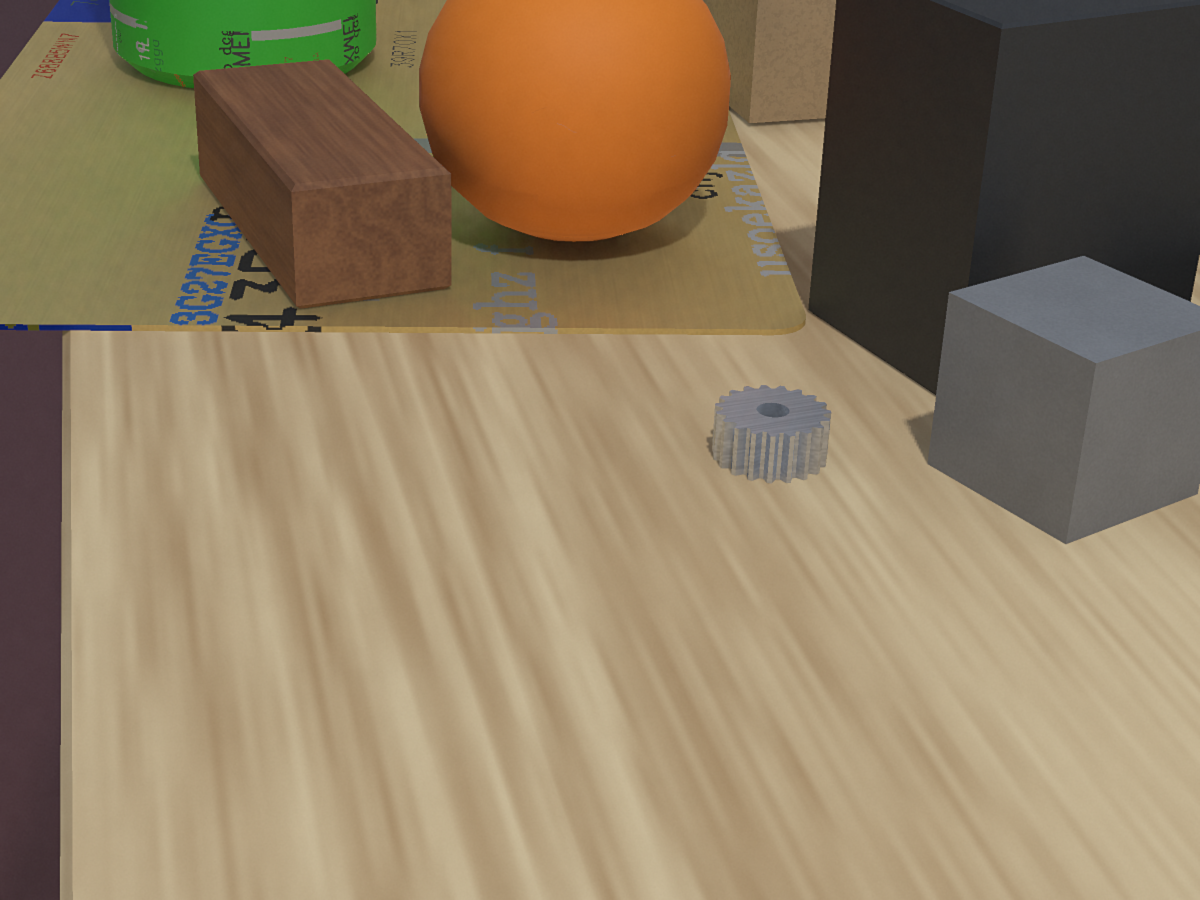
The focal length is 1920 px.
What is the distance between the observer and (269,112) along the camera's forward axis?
49.9 cm

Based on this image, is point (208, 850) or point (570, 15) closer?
point (208, 850)

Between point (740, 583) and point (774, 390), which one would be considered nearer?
point (740, 583)

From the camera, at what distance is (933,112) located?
418 mm

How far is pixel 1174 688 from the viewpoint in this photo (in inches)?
13.27

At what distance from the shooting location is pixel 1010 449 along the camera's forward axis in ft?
1.269

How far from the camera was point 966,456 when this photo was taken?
1.306 feet

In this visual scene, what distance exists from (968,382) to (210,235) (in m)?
0.216

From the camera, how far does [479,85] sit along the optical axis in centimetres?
47.1

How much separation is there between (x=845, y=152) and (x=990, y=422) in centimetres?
9.1

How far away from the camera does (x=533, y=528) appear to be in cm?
37.9

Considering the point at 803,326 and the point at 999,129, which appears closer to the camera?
the point at 999,129

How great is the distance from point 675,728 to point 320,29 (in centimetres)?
35.9

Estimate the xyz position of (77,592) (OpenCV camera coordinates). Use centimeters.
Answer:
(-9.6, 2.6, 35.3)

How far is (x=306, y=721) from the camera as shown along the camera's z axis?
0.320 metres

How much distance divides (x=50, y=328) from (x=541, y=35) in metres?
0.136

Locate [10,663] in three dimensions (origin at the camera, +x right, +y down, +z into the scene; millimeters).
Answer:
(-513, 186, 1674)

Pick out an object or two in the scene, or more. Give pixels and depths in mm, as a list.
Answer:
- cube [1070, 396]: 370 mm
- block [323, 183]: 454 mm
